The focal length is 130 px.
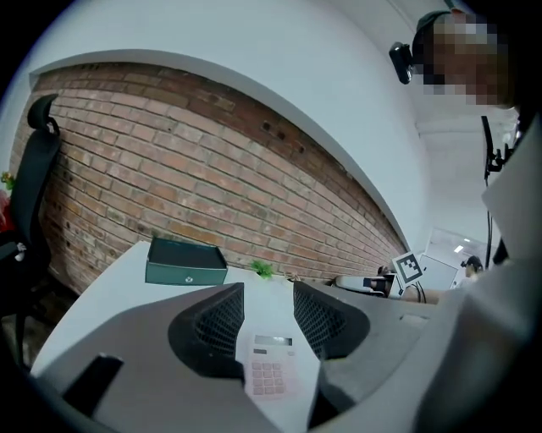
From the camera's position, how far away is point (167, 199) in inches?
16.46

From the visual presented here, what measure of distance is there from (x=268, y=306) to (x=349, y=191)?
2.584ft

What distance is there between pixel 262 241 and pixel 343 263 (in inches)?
28.40

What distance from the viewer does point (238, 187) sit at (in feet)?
1.673

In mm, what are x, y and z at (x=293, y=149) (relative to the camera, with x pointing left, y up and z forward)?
(-106, 318, 557)

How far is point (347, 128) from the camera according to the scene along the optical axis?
1.532 feet

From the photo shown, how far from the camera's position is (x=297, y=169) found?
587 millimetres

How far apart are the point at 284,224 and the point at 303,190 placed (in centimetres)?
19.6

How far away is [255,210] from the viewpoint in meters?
0.557

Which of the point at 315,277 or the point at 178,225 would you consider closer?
the point at 178,225

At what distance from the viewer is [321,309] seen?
0.065 meters

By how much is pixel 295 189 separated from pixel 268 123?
32.9 centimetres

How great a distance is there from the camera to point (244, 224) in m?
0.552

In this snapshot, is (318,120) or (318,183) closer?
(318,120)

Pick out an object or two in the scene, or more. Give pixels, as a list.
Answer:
- calculator (269, 363)

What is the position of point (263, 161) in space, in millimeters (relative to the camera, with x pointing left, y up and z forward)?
(30, 239, 523)

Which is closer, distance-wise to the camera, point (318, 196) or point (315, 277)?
point (318, 196)

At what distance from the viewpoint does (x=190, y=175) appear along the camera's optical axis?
1.426ft
